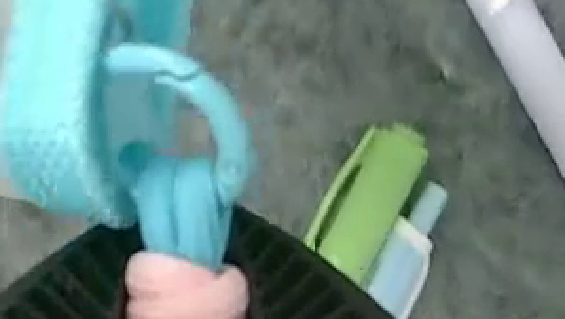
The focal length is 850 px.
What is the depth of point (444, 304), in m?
0.20
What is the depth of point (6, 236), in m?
0.19
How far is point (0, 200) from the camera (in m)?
0.19
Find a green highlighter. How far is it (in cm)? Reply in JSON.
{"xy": [366, 196], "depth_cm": 18.8}
